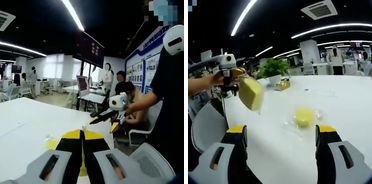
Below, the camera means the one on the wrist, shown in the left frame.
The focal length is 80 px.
Query: Say the depth of the point at (82, 123).
Result: about 555 mm
Query: distance from the laptop at (83, 84) to the yellow silicone block at (50, 145)?
Result: about 798 mm
Query: Do you think the laptop at (83, 84) or the yellow silicone block at (50, 145) is closer to the camera?
Result: the yellow silicone block
Query: Tell me the distance between the camera and the point at (51, 133).
Result: about 381 mm
